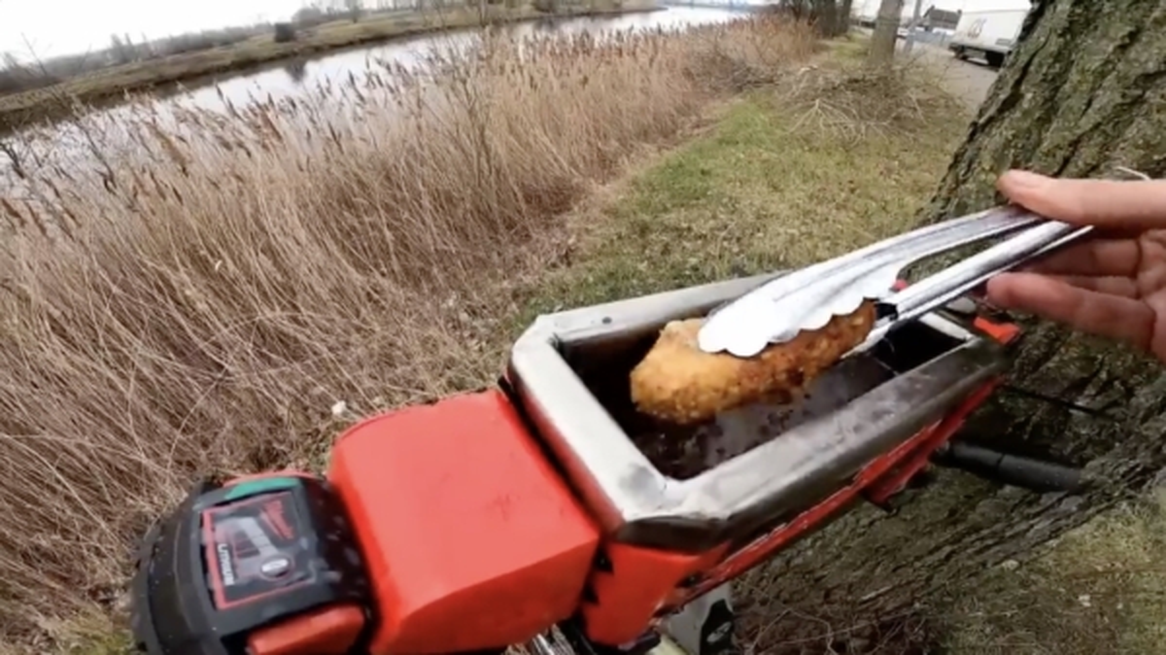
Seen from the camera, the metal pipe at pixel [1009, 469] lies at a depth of 52.6 cm.
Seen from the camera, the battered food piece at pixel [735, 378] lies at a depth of 40.9 cm.
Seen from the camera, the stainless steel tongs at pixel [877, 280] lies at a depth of 42.2 cm.
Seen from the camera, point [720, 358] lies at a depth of 40.7 cm.
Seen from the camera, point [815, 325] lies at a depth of 41.0 cm.
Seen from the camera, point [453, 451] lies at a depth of 38.5 cm.
